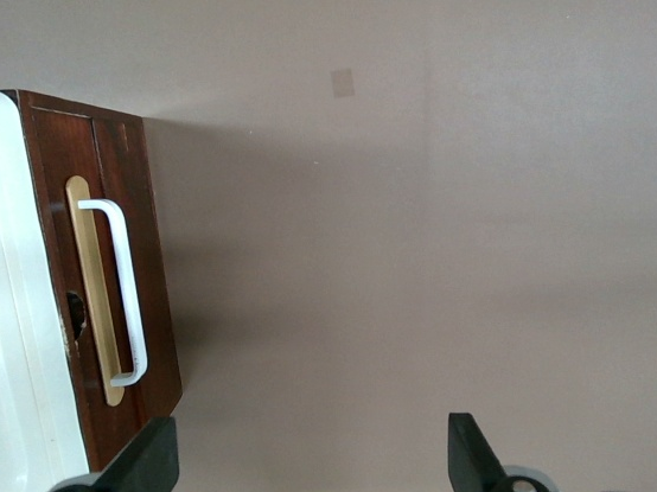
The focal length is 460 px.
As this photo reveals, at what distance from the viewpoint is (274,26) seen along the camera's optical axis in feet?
1.644

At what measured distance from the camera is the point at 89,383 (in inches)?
15.42

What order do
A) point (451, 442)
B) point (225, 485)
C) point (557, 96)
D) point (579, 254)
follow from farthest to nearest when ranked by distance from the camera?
point (225, 485), point (579, 254), point (557, 96), point (451, 442)

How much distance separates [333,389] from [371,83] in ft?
1.221

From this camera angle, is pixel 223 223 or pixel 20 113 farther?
pixel 223 223

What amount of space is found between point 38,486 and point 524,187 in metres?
0.532

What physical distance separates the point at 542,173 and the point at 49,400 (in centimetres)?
52.6

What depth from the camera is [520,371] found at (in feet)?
1.876

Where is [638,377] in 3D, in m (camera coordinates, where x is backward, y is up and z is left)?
(-0.569, -0.169, -0.397)

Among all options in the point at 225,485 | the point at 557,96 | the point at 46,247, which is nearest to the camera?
the point at 46,247

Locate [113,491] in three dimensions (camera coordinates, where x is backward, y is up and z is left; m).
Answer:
(-0.110, -0.059, 0.051)

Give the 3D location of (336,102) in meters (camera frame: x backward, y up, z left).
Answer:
(-0.514, 0.160, -0.009)

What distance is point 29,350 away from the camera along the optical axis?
1.067ft

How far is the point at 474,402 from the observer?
582 mm

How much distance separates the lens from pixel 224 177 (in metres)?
0.534

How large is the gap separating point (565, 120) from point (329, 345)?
1.251ft

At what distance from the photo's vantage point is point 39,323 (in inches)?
13.24

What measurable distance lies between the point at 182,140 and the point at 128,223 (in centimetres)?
11.7

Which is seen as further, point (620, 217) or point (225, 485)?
point (225, 485)

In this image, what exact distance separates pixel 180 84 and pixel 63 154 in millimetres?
181

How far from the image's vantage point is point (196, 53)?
0.509 meters

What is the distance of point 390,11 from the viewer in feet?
1.621
